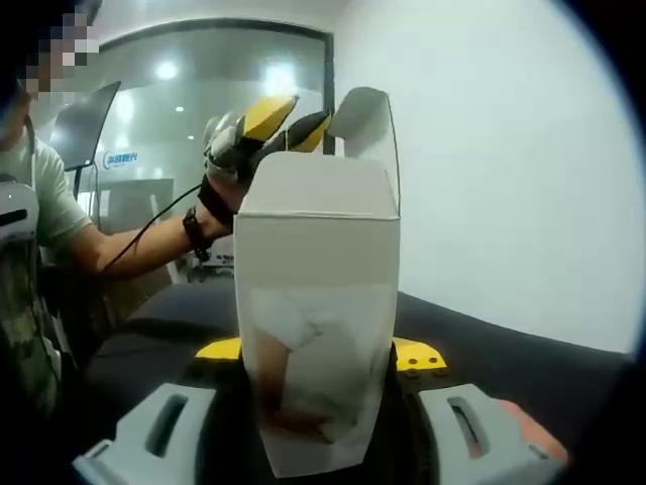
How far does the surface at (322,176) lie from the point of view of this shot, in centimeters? 7.8 cm
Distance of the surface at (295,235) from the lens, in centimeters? 7.2 cm
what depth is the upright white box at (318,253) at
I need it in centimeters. 7.4 cm
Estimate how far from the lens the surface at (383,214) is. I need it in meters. 0.077 m
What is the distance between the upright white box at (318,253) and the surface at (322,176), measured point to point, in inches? 1.1 in
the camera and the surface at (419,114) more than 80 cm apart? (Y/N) N
